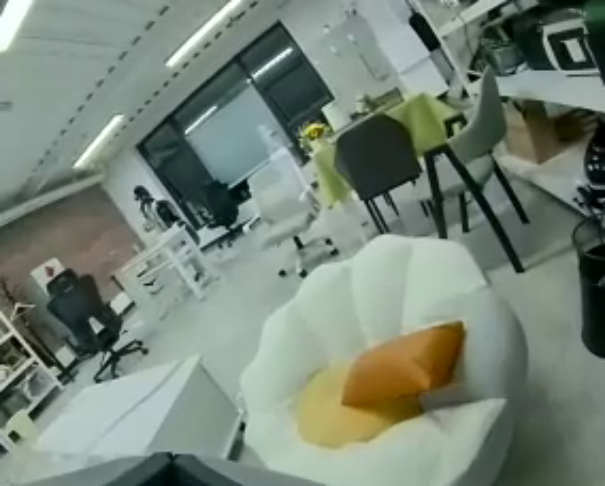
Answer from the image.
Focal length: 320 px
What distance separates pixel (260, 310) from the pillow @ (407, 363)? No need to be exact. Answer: 1.8 m.
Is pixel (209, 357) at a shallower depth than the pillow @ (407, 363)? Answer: No.
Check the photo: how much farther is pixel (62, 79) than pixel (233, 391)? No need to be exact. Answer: 1.0 m.
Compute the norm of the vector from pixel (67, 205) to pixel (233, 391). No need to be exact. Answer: 4.7 m.
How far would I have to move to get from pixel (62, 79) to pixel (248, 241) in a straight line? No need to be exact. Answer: 3.2 m.
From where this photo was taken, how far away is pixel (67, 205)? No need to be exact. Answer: 4.4 m.
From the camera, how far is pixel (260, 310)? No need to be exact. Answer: 2.4 m.
